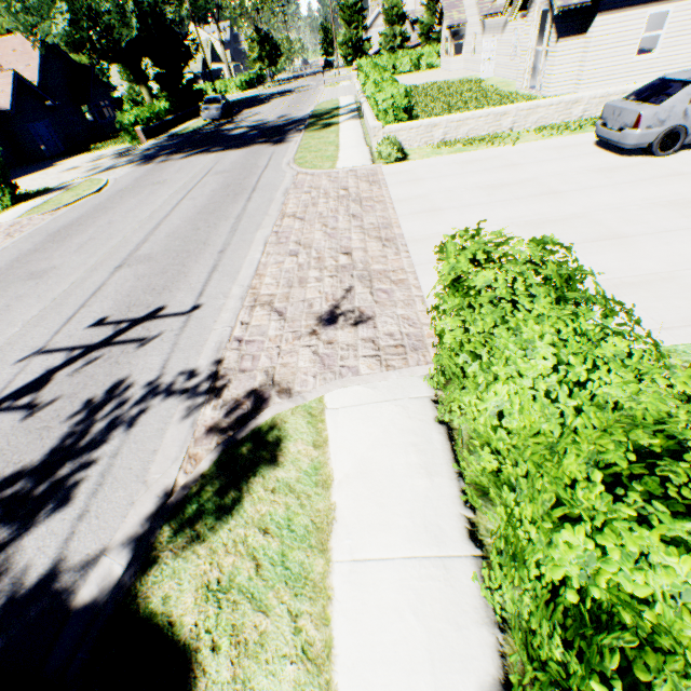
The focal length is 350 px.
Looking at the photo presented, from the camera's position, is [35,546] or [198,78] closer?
[35,546]

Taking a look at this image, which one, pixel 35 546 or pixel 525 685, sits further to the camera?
pixel 35 546

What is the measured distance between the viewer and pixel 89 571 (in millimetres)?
3246

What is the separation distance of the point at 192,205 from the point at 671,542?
13366mm

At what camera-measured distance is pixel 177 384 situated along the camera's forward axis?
5.02 meters

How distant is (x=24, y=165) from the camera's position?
25766mm

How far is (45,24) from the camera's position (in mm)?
24047

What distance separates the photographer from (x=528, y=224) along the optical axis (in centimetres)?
723

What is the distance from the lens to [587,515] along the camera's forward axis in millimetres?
1415

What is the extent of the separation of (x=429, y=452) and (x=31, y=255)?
12.7 metres

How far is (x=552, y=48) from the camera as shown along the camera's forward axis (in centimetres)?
1608

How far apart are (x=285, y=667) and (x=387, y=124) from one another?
15764 mm

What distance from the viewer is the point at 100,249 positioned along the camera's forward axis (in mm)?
9781

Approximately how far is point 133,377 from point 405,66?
4427 cm

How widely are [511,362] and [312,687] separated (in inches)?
102

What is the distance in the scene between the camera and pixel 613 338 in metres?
2.18

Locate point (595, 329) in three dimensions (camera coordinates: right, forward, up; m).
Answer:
(1.60, 2.22, 0.10)

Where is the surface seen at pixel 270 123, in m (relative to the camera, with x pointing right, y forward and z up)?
(-5.16, 23.78, 15.27)

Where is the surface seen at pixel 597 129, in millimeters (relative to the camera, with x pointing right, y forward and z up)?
(7137, 9781, 6129)

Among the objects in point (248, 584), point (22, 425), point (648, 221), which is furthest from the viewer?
point (648, 221)

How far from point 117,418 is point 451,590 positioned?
451 centimetres

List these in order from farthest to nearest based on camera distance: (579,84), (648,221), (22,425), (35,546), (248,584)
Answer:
(579,84) → (648,221) → (22,425) → (35,546) → (248,584)

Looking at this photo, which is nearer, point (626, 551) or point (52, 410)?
point (626, 551)
